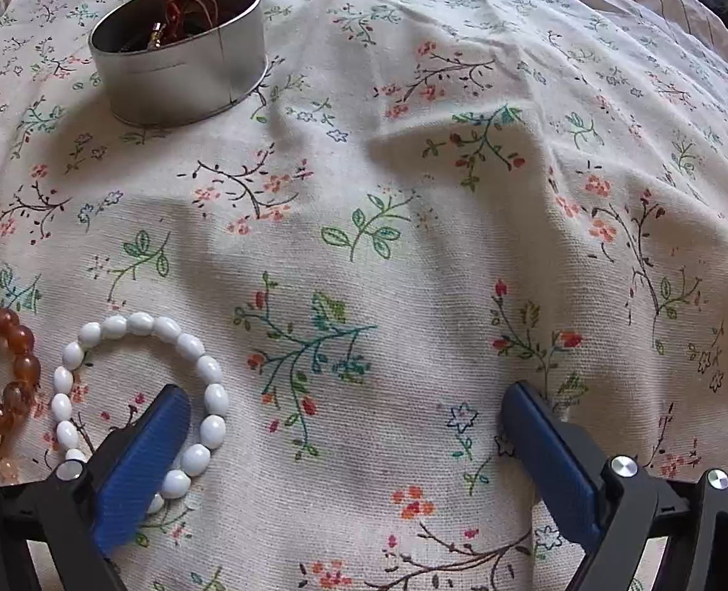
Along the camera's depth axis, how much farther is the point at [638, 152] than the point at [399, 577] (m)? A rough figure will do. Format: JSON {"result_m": 0.07}
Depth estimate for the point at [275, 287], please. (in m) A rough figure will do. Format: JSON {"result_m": 0.12}
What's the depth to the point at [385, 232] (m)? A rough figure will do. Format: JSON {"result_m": 0.13}
